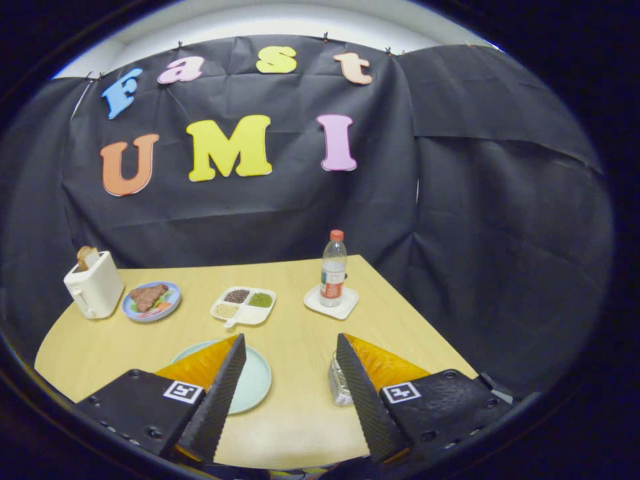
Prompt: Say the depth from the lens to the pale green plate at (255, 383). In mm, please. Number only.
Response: 289

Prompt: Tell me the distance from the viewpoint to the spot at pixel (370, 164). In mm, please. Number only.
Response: 927

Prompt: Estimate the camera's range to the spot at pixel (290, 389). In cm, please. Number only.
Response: 28.9

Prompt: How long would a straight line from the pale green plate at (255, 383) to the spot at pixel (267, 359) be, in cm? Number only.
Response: 7.6

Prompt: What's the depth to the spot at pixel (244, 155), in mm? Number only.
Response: 782

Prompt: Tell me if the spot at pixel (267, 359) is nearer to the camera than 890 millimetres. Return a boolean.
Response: True

